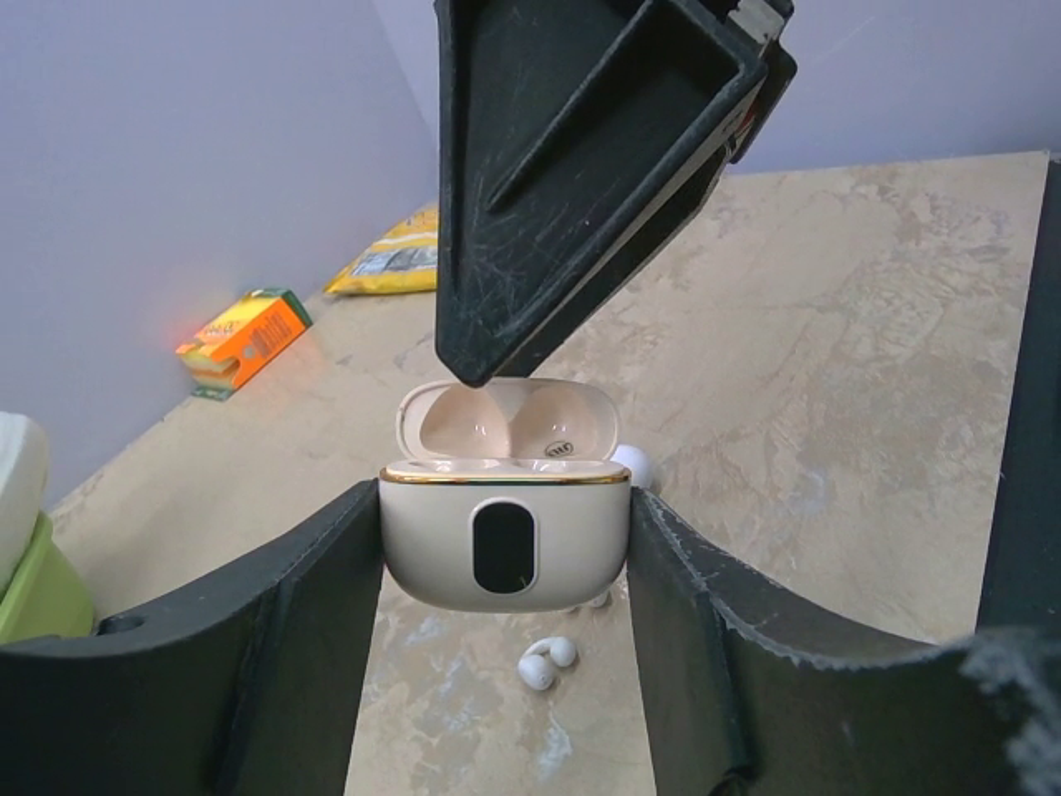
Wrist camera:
The cream-white charging case width? Measure in inches. Roughly is fine. Write numbers in words.
Two inches
